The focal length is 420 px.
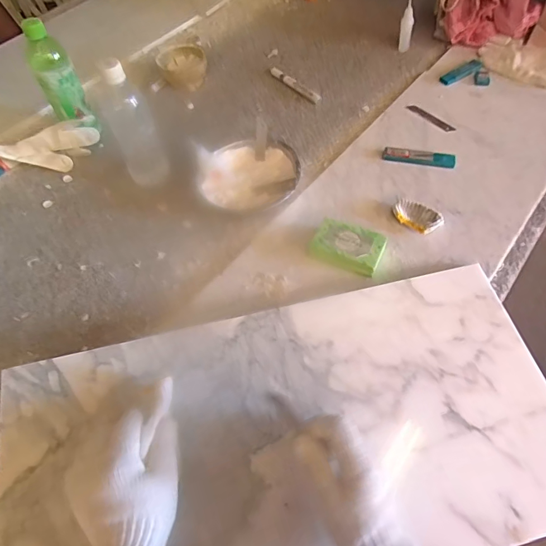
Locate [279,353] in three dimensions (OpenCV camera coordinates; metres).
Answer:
(0.008, 0.094, 0.499)

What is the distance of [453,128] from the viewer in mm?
734

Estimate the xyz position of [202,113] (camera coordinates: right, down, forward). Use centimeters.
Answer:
(-13.3, -30.2, 80.6)

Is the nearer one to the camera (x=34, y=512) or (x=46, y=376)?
(x=34, y=512)

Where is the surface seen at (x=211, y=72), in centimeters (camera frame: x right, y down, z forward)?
(-12.7, -41.4, 87.7)

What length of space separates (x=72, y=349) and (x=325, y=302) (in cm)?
33.1

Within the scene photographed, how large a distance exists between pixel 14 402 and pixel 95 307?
16.2cm

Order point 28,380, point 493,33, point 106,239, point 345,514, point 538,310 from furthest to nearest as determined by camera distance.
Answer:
point 538,310 > point 493,33 > point 106,239 > point 28,380 > point 345,514

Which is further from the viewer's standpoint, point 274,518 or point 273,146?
point 273,146

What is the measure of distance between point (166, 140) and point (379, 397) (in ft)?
1.838

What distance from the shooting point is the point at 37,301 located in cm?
59.7

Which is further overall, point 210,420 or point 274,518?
point 210,420

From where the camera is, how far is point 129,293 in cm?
60.1

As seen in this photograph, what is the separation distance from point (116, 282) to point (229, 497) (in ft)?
1.095

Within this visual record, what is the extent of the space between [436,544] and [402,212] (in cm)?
41.0

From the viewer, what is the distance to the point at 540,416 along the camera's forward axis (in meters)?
0.481

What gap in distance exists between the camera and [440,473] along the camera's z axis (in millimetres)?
447

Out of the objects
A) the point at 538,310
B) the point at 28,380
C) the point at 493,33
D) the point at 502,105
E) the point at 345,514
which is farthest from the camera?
the point at 538,310

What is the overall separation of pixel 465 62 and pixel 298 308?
2.134 ft

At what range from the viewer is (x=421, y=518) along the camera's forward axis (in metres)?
0.422

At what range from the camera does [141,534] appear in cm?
36.2

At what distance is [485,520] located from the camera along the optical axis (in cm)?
42.6

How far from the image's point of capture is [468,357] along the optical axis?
50.5 centimetres
